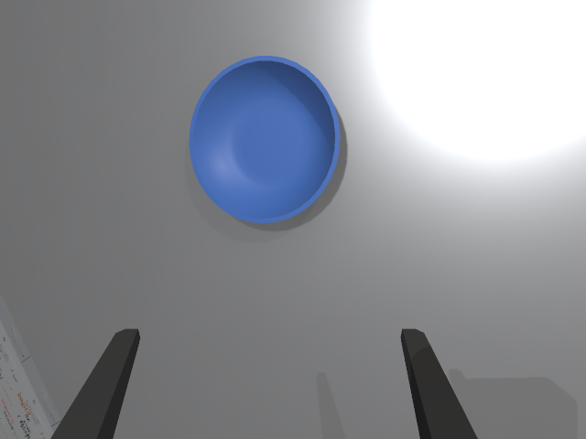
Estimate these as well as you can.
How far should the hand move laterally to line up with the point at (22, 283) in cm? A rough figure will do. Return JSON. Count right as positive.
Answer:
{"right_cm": -22}
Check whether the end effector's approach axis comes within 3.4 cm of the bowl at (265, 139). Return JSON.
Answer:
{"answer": false}
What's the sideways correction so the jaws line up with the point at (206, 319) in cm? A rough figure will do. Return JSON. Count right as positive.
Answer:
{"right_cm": -6}
